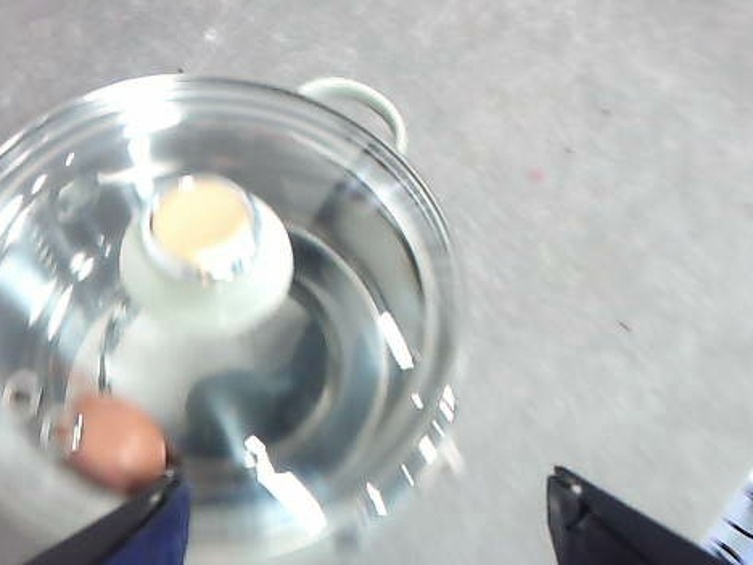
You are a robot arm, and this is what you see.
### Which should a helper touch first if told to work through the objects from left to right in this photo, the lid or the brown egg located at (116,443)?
The brown egg

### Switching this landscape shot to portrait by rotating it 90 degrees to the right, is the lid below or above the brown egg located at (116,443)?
Below

